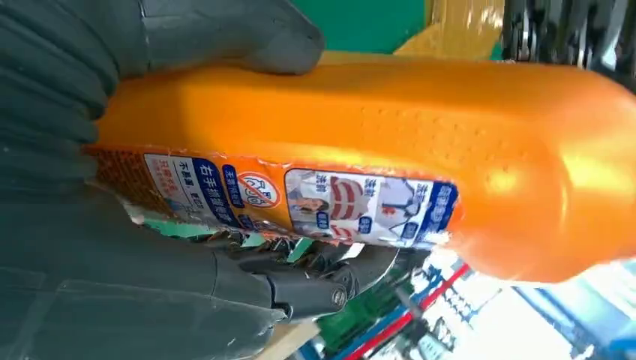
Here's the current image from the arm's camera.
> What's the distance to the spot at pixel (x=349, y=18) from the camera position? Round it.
0.37m.
